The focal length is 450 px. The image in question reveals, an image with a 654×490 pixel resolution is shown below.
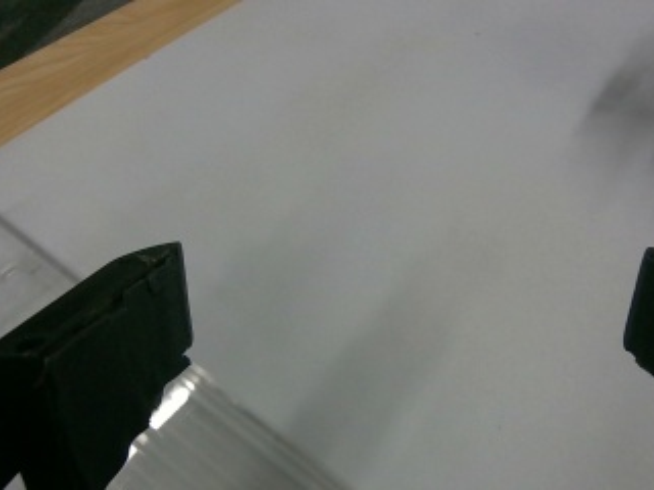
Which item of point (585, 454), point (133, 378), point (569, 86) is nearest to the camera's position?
point (133, 378)

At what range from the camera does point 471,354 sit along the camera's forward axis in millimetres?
240

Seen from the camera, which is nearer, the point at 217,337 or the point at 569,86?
the point at 217,337

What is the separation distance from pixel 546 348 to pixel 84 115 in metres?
0.34

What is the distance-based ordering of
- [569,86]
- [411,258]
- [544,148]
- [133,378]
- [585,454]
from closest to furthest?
[133,378] < [585,454] < [411,258] < [544,148] < [569,86]

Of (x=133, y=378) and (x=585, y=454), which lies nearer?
(x=133, y=378)

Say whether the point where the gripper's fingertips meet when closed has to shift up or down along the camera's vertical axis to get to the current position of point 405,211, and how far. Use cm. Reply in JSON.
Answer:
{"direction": "up", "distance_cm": 3.0}

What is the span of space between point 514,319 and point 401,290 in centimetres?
6.8

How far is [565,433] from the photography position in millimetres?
220

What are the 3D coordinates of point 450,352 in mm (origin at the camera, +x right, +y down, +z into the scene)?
(69, 60, 241)

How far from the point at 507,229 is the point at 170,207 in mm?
217

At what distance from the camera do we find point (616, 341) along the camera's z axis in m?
0.24

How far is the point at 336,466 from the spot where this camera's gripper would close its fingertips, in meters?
0.14

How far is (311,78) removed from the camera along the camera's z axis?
351mm

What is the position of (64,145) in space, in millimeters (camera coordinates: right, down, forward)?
(-175, -66, 312)

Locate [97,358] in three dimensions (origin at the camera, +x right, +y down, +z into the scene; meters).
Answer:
(-0.033, 0.016, 0.067)

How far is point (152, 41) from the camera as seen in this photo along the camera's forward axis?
1.245 feet

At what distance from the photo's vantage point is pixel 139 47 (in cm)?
37.6

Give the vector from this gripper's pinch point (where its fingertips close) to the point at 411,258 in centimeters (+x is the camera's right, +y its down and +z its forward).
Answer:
(3.3, 0.1, 15.8)

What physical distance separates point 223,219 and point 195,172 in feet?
0.14

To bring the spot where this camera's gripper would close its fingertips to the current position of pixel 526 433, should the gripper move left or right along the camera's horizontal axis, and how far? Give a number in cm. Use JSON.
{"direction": "right", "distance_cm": 8.3}

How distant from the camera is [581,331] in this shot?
24.8cm

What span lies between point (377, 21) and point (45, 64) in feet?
0.90

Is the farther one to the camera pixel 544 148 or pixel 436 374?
pixel 544 148

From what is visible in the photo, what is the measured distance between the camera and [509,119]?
13.16 inches

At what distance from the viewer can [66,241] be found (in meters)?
0.27

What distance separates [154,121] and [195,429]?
214 mm
